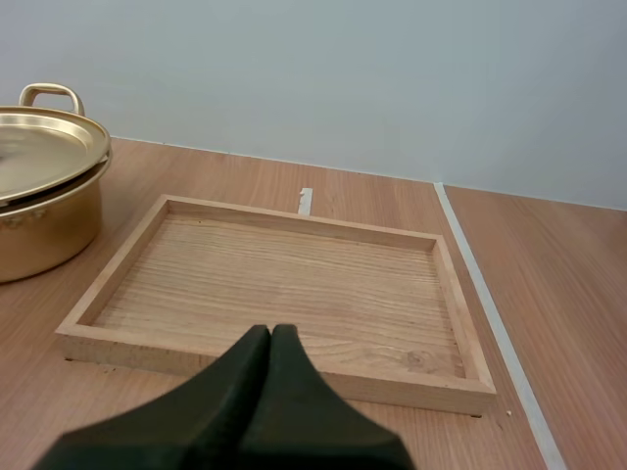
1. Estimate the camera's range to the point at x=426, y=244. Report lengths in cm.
34.6 centimeters
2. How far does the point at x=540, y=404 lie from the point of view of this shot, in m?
0.246 meters
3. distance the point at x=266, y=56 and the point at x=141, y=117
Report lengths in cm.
17.3 centimeters
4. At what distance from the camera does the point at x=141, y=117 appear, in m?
0.455 meters
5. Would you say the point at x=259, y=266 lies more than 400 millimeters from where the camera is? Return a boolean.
false
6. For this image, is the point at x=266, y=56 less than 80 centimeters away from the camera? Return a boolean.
true
